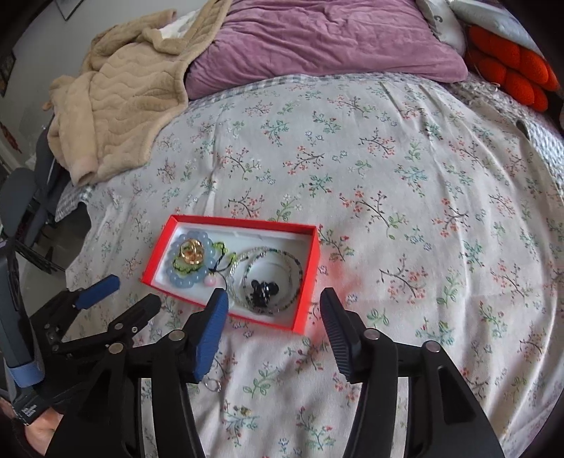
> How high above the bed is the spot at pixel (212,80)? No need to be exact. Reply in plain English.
Relative to the bed, the height of the spot at pixel (212,80) is 7 cm.
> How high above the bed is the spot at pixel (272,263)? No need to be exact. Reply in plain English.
Measured up from the bed, the spot at pixel (272,263) is at 3 cm.
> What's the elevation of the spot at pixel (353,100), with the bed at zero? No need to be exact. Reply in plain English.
Measured up from the bed, the spot at pixel (353,100) is at 3 cm.
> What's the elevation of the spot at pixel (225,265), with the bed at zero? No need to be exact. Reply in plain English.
Relative to the bed, the height of the spot at pixel (225,265) is 3 cm.
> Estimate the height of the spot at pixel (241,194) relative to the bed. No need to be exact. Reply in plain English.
The spot at pixel (241,194) is 0 cm above the bed.
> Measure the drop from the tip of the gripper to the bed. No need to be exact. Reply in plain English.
To bring its tips level with the bed, the hand must descend 9 cm.
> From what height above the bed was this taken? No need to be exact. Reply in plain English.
The lens's height over the bed is 21 cm.
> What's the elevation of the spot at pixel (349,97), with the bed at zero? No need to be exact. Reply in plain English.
The spot at pixel (349,97) is 3 cm above the bed.
